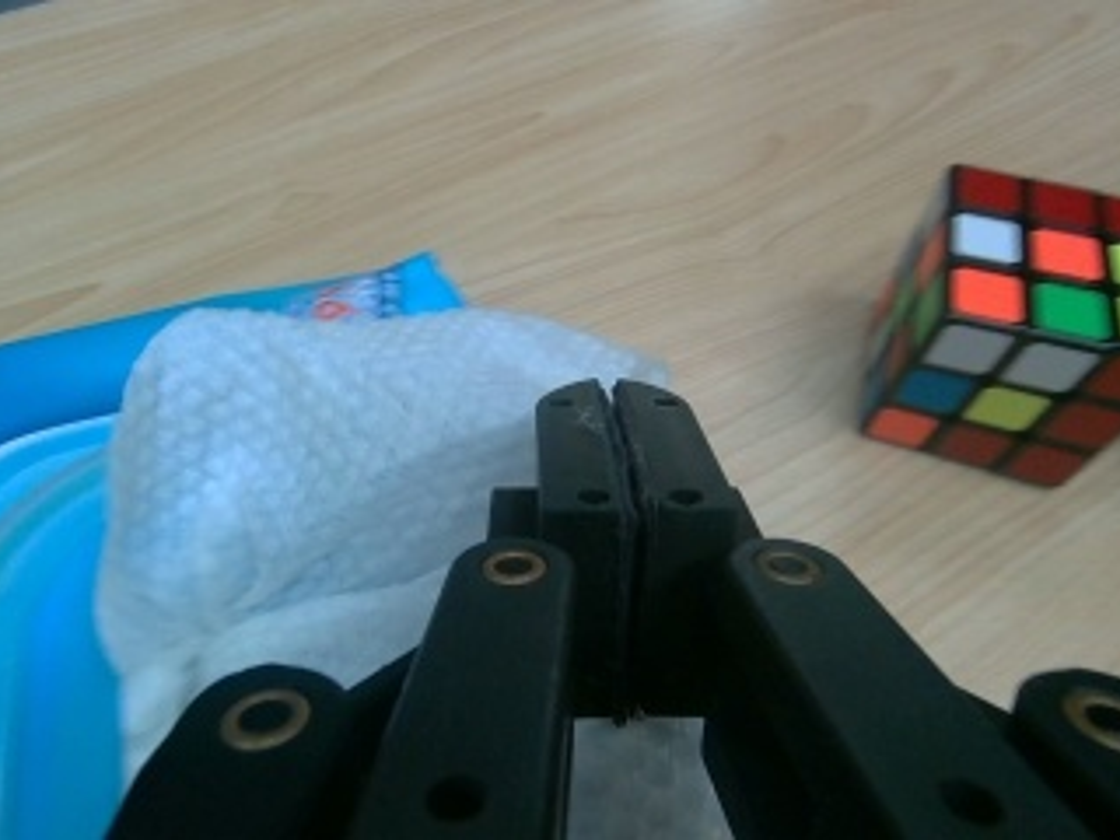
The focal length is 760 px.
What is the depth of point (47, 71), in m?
0.326
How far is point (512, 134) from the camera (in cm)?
29.9
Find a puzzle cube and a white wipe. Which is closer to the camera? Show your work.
Puzzle cube: at (1037, 341), depth ~ 17.3 cm
White wipe: at (320, 442), depth ~ 13.4 cm
Comparison: 13.4 < 17.3
Closer: white wipe
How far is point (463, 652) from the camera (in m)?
0.062
